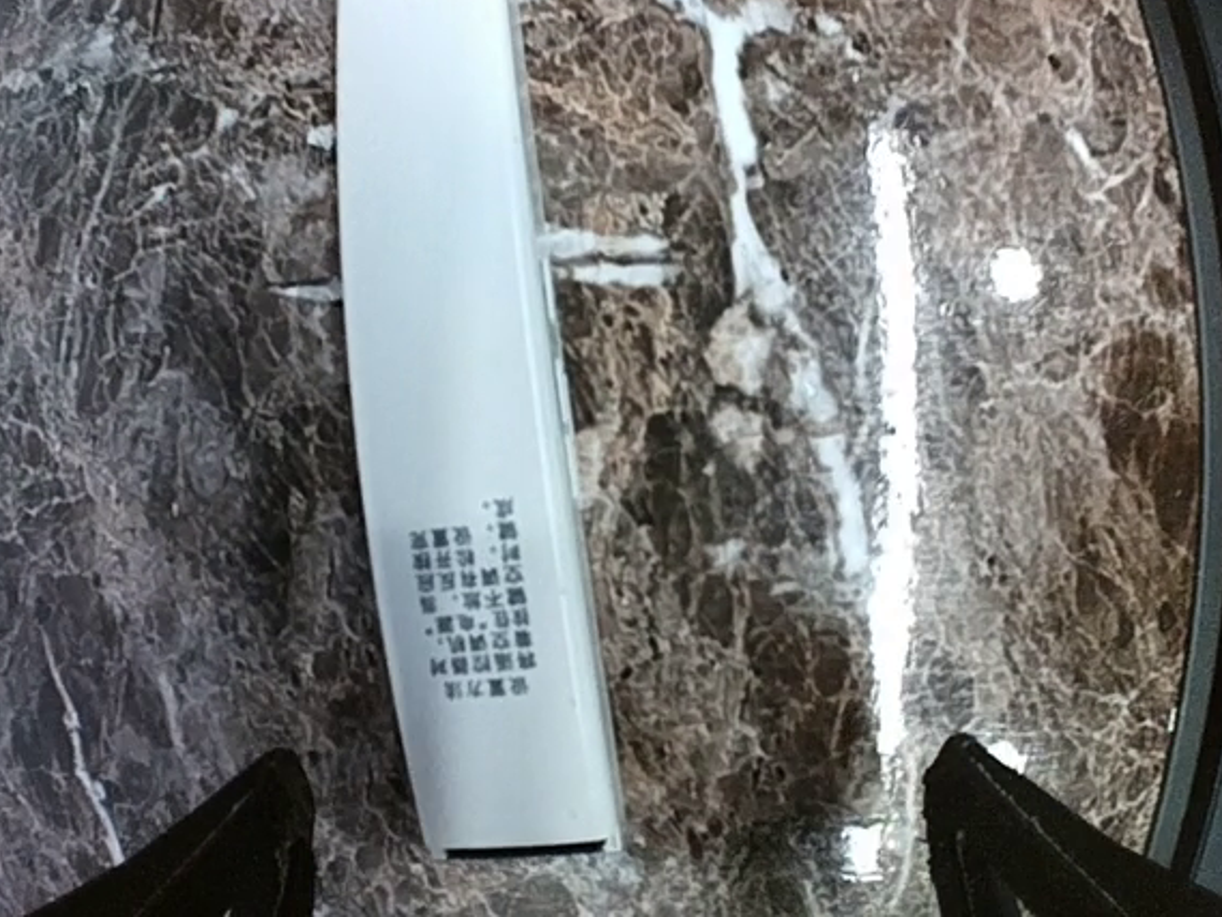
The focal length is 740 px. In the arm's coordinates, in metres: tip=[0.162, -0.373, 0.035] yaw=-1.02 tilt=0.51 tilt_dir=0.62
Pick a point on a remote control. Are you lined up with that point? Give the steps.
Remote control: pixel (460, 381)
Going straight down, the gripper lands at: (622, 793)
Error right in the image ≈ -0.020 m
Error up in the image ≈ 0.058 m
Image right, in the arm's axes = (cos(yaw), sin(yaw)) = (cos(-1.02), sin(-1.02)) = (0.523, -0.852)
Image up, in the arm's axes = (-sin(yaw), cos(yaw)) = (0.852, 0.523)
Move = error right · image right + error up · image up = -0.020 · (0.523, -0.852) + 0.058 · (0.852, 0.523) = (0.039, 0.047) m
Target = tip + move = (0.162, -0.373) + (0.039, 0.047) = (0.201, -0.326) m
Length of the move = √(0.039² + 0.047²) = 0.061 m
Lined up (within 0.02 m)? 0.061 ≥ 0.02, so no
